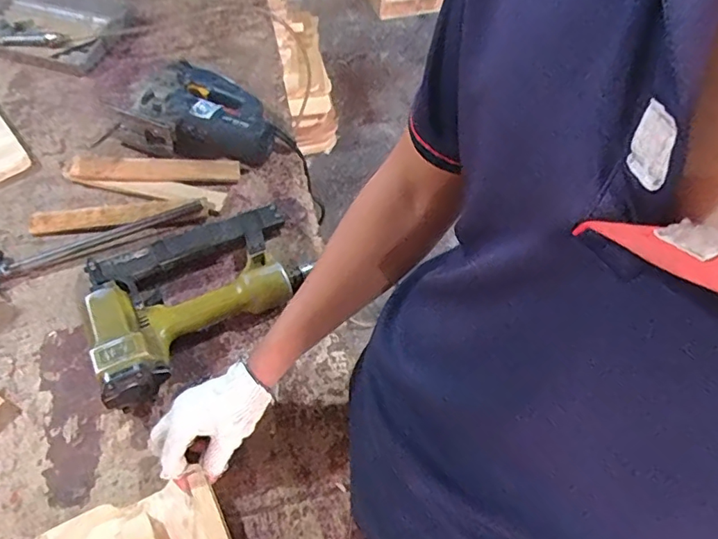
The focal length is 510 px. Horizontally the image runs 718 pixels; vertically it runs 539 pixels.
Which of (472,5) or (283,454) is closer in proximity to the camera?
(472,5)

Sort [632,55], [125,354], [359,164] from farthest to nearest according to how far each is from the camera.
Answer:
[359,164] → [125,354] → [632,55]

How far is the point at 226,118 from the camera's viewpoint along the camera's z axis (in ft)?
2.60

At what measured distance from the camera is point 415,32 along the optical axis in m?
2.15

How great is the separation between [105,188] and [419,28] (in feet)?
5.76

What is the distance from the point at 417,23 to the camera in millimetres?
2186

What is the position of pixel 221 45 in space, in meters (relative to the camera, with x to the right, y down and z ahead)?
(-0.255, -0.411, 0.965)

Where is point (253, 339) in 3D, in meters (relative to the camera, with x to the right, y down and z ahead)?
(-0.137, 0.091, 0.656)

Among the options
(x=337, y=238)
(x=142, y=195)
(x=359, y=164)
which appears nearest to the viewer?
(x=337, y=238)

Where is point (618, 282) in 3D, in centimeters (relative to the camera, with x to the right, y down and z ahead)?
(10.0, 0.5, 20.3)

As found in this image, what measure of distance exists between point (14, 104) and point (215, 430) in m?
0.72

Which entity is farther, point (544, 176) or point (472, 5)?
point (472, 5)

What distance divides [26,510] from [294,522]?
285 mm

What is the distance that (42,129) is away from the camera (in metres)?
0.85

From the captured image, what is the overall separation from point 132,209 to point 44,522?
0.42 metres

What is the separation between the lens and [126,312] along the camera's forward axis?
0.59 m

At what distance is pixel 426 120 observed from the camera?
14.79 inches

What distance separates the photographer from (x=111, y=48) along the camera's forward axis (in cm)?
93.9

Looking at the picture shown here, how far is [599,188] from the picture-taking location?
202mm

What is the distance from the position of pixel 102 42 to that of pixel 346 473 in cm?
86.1

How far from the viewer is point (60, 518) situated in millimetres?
521

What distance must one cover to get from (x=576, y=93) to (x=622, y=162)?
0.123 ft

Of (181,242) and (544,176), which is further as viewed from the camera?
(181,242)
